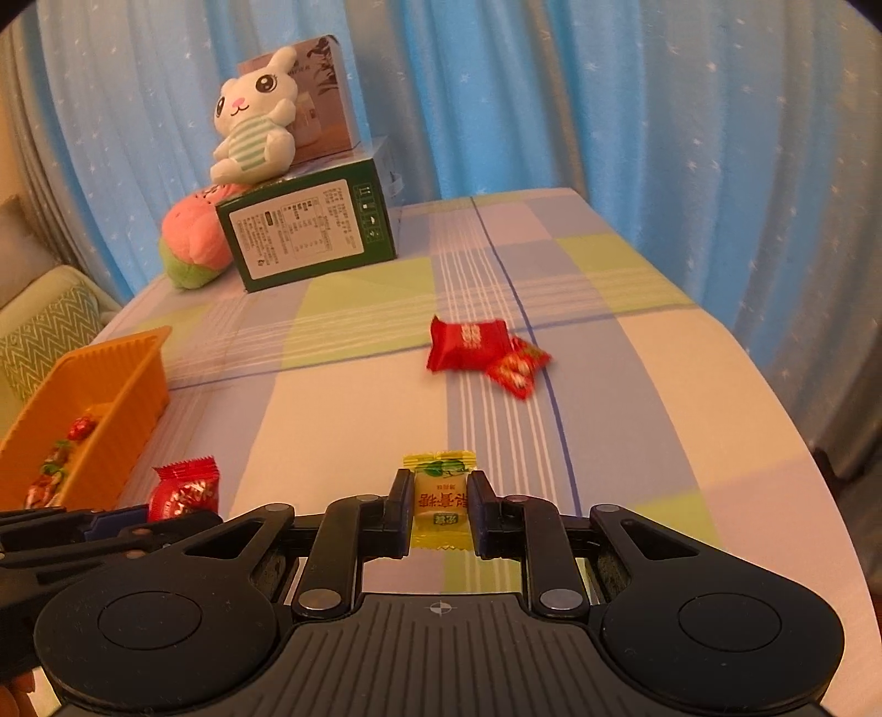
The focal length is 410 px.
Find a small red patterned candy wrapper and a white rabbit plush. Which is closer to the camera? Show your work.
Small red patterned candy wrapper: pixel (461, 347), depth ≈ 29.9 cm
White rabbit plush: pixel (255, 108), depth ≈ 38.3 cm
Compare the depths: 29.9 < 38.3
Answer: small red patterned candy wrapper
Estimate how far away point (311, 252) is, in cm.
46.8
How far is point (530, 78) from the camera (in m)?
0.540
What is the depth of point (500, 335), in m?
0.315
